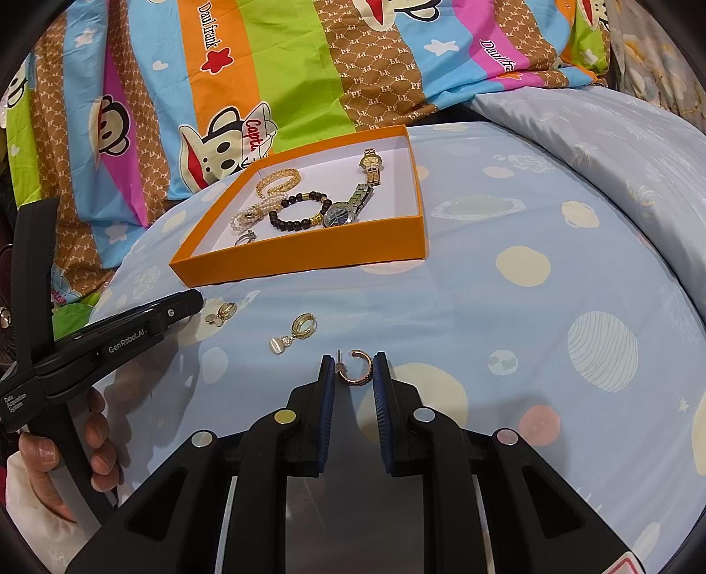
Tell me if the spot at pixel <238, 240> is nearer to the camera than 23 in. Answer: Yes.
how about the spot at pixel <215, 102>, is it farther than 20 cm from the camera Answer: Yes.
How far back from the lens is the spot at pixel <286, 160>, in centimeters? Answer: 31.8 cm.
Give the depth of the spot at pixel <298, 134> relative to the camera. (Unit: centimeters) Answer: 40.9 cm.
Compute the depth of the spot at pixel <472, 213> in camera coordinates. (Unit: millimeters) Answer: 182 mm.
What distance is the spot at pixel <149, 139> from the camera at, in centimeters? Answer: 42.6 cm.
